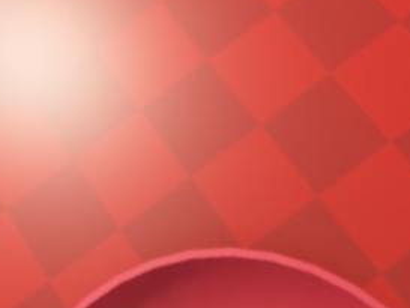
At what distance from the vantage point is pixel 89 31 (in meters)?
0.293

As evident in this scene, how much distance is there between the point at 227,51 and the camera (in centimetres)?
28.7

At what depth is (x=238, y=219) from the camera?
27.3cm

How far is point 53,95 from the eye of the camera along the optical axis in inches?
11.37

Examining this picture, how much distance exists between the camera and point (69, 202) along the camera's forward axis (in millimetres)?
279

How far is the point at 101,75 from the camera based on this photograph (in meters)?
0.289
